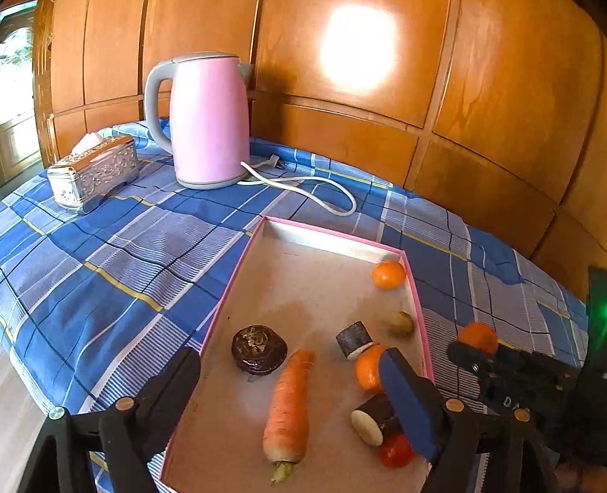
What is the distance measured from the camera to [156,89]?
0.357m

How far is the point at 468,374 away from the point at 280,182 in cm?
43.5

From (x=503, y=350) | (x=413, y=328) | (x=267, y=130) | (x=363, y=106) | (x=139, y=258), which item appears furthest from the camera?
(x=267, y=130)

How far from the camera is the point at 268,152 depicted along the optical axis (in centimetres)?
56.5

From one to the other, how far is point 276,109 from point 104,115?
674mm

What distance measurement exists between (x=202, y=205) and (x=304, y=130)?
28.7 cm

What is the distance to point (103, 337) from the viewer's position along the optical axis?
0.180 metres

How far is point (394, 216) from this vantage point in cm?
45.0

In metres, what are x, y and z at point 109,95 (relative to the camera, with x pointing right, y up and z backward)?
(-0.633, 0.542, -0.598)

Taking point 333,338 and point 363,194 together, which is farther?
point 363,194

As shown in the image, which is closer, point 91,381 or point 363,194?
point 91,381

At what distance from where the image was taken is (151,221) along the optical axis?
343 millimetres

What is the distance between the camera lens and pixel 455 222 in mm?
465

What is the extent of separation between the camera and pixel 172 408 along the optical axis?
0.067 m

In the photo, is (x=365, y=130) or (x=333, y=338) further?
(x=365, y=130)

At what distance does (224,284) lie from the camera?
26.7 centimetres

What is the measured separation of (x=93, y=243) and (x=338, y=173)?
47.9cm

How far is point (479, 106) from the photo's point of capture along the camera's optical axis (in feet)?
1.242

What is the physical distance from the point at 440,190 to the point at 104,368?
627mm

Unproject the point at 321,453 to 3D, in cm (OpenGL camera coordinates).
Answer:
(1.6, -15.0, -14.8)

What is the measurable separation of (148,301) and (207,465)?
168 mm

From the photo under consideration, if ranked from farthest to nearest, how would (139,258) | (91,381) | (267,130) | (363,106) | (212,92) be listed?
1. (267,130)
2. (363,106)
3. (212,92)
4. (139,258)
5. (91,381)

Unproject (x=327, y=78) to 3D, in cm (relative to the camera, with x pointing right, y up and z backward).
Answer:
(5.4, 34.9, -46.0)
